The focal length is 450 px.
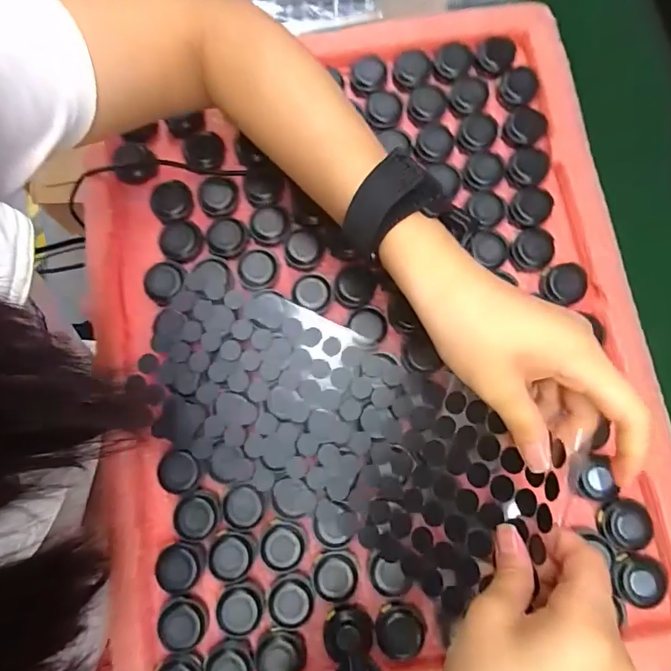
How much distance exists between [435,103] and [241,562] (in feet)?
1.131

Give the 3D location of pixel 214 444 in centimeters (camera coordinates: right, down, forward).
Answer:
(-7.8, 7.0, 29.0)

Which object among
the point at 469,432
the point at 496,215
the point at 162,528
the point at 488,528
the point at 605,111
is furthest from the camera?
the point at 605,111

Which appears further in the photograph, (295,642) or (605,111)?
(605,111)

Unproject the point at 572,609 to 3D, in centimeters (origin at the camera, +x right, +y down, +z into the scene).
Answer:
(9.2, 10.7, 17.6)

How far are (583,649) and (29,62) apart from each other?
0.335 meters

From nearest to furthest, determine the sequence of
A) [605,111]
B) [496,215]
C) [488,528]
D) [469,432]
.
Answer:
[488,528] → [469,432] → [496,215] → [605,111]

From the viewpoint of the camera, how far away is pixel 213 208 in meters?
0.325

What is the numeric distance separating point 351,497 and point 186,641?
128 millimetres

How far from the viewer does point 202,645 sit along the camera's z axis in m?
0.277

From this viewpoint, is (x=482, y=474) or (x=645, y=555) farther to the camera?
(x=645, y=555)

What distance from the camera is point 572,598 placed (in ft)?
0.589

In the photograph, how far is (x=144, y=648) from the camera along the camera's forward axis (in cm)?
27.2

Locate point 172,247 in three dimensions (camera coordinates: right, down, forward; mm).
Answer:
(-115, -62, 320)

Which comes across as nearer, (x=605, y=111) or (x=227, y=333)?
(x=227, y=333)

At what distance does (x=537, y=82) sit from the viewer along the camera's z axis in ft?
1.106

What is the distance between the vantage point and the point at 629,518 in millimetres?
280

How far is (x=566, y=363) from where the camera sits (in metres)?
0.195

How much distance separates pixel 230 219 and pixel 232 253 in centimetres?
2.7

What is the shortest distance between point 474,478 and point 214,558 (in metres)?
0.163

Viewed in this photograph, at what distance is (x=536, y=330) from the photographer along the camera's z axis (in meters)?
0.198

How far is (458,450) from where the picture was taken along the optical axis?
26.3 cm

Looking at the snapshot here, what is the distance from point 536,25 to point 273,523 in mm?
404
